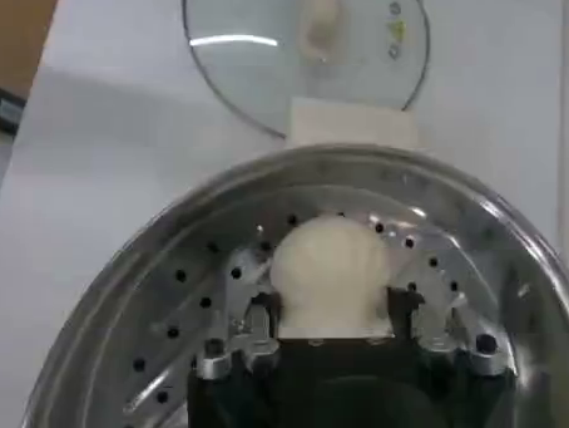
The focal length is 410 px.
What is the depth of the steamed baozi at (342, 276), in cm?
21.9
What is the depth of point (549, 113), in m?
0.53
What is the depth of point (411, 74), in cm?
48.9
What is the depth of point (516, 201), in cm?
49.1
